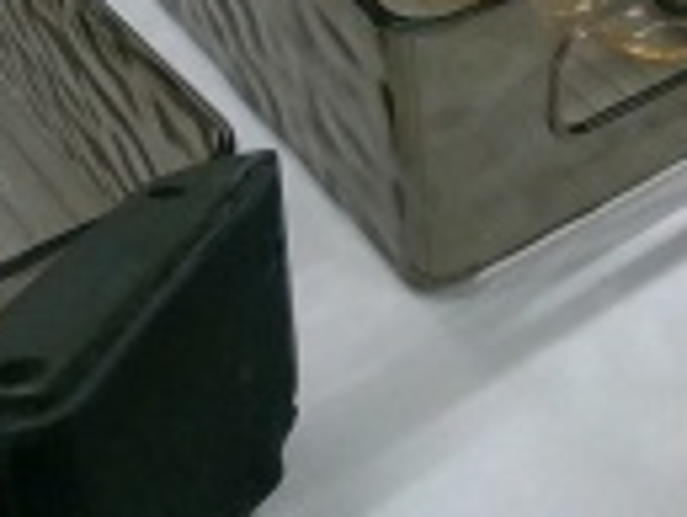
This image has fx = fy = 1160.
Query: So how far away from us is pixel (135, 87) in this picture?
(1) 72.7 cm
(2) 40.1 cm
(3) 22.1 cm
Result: (3) 22.1 cm
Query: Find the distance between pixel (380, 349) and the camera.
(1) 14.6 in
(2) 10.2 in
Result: (2) 10.2 in
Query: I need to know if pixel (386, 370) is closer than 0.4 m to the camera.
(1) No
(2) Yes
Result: (2) Yes
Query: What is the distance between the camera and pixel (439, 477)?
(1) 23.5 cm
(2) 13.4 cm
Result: (1) 23.5 cm
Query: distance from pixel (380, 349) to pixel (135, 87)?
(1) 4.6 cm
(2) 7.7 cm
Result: (2) 7.7 cm
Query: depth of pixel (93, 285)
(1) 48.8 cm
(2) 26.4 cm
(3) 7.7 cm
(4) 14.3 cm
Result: (3) 7.7 cm
